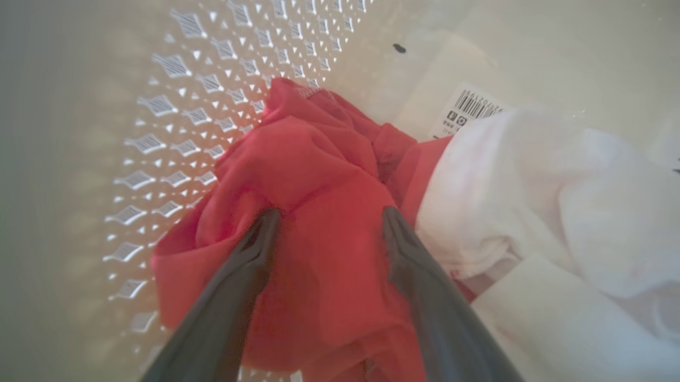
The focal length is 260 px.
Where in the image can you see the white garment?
(531,185)

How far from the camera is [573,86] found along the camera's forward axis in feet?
0.462

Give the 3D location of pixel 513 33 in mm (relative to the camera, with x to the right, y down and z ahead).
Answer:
(101, -86, 144)

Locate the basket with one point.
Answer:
(175, 106)

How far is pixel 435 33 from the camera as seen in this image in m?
0.152

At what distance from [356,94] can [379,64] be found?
0.072ft

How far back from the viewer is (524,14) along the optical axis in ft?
0.460

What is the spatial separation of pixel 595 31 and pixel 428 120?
9.8 cm

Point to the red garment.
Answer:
(297, 154)

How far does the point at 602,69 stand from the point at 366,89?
13.2cm

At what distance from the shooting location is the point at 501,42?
0.146 m

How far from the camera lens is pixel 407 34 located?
0.503 feet

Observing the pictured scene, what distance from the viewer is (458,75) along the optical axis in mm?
153

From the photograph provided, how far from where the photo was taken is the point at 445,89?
15.5 cm

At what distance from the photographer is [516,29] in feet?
0.470

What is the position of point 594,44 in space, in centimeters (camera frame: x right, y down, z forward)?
(14.1, -7.7, 13.4)
